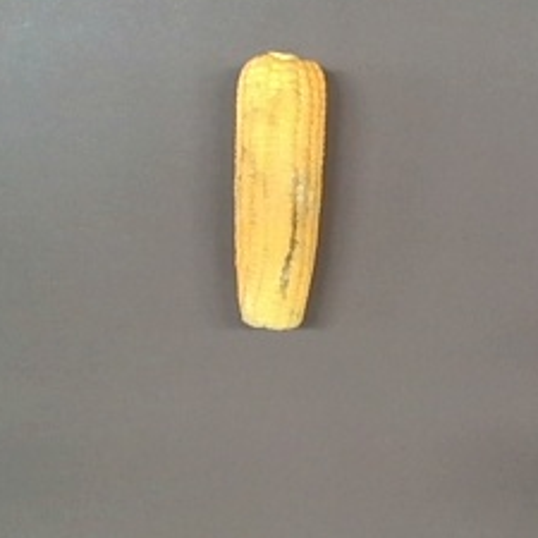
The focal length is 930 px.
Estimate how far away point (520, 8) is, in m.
0.53
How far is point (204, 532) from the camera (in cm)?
60.3
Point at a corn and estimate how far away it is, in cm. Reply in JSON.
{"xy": [283, 94], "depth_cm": 49.6}
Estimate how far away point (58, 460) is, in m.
0.59
